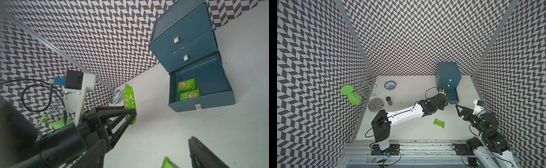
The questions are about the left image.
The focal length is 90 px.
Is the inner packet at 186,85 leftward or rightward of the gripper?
Right.
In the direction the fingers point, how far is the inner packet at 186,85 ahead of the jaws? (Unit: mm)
I'd say 281 millimetres.
